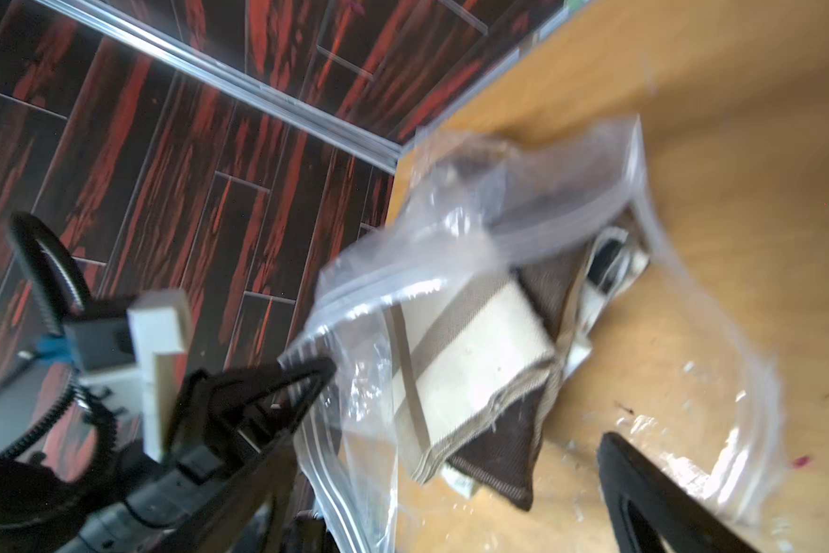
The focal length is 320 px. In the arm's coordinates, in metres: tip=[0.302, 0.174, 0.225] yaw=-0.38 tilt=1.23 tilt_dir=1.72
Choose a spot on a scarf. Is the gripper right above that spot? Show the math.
Scarf: pixel (469, 350)
Going straight down, the gripper lands at: (707, 457)
Gap right in the picture ≈ -0.112 m
Gap up in the picture ≈ 0.072 m
Picture right, in the arm's axes = (cos(yaw), sin(yaw)) = (cos(-0.38), sin(-0.38)) = (0.929, -0.371)
Picture up, in the arm's axes = (-sin(yaw), cos(yaw)) = (0.371, 0.929)
Move = gap right · picture right + gap up · picture up = -0.112 · (0.929, -0.371) + 0.072 · (0.371, 0.929) = (-0.077, 0.108) m
New position = tip + move = (0.302, 0.174) + (-0.077, 0.108) = (0.225, 0.282) m
Distance to move = √((-0.077)² + 0.108²) = 0.133 m
Lined up (within 0.02 m)? 0.133 ≥ 0.02, so no
